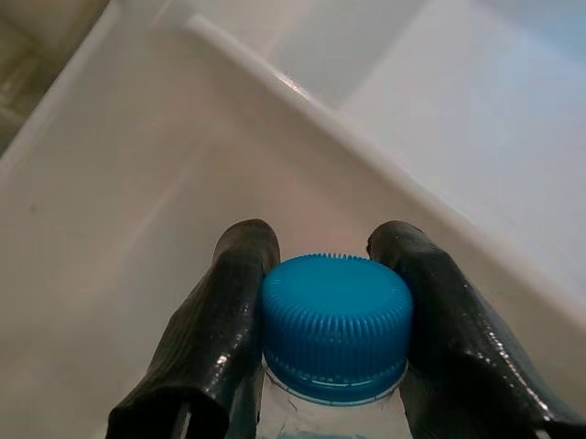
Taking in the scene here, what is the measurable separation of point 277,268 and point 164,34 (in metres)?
0.153

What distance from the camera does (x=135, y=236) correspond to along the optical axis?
0.242m

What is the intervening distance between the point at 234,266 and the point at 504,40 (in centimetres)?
19.0

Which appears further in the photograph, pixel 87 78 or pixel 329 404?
pixel 87 78

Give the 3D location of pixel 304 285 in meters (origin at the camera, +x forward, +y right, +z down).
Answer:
(0.070, 0.002, 0.013)

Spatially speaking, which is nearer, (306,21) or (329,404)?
(329,404)

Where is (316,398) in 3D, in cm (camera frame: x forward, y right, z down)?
(6.4, 0.4, 3.2)

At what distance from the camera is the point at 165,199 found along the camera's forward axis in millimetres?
229

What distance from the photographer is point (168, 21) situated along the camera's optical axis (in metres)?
0.173

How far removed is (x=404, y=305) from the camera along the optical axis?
0.066 metres

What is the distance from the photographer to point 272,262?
3.28 inches

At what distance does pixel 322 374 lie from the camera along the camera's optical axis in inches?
2.45

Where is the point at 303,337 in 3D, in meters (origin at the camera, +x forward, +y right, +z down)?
(0.062, 0.002, 0.020)

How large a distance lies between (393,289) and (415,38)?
0.175 meters

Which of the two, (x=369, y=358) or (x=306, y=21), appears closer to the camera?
(x=369, y=358)

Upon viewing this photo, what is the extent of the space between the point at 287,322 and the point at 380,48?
7.28 inches

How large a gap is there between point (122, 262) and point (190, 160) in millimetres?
90

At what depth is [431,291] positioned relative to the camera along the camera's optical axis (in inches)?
2.59

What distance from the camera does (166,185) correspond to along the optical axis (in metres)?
0.225

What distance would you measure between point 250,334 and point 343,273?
23 millimetres

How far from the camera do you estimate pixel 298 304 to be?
0.065 meters
